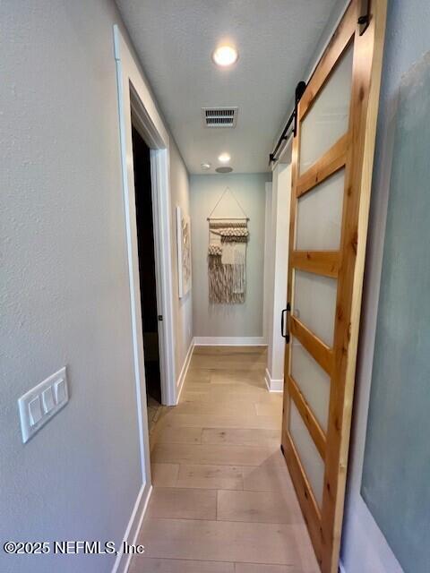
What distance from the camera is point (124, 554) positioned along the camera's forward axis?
112cm

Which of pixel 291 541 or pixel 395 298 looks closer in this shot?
pixel 395 298

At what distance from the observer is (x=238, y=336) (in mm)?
3816

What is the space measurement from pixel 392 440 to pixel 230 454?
138cm

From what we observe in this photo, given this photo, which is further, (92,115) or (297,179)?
(297,179)

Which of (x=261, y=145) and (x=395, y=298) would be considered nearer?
(x=395, y=298)

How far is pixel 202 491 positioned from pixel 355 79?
7.15ft

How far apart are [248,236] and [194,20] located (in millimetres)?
2561

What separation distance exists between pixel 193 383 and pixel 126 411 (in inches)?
64.1

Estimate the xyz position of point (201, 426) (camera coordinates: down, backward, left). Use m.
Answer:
(1.20, -2.09, 0.12)

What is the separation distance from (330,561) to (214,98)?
2605 millimetres

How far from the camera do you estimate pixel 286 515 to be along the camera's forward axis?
1.39 m

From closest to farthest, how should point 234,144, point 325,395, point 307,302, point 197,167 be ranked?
point 325,395 → point 307,302 → point 234,144 → point 197,167

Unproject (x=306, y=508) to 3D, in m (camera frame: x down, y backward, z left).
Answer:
(1.20, -1.32, -0.49)

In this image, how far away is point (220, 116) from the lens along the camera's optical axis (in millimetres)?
1928

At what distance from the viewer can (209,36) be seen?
123cm

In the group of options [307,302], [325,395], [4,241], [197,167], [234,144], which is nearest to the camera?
[4,241]

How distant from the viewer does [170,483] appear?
62.3 inches

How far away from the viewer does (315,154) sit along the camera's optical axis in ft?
4.09

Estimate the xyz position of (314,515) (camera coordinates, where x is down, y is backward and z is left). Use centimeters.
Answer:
(112, -121, -49)

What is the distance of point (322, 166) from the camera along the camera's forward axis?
112cm

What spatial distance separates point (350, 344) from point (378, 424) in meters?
0.27

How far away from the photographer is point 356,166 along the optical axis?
84 centimetres
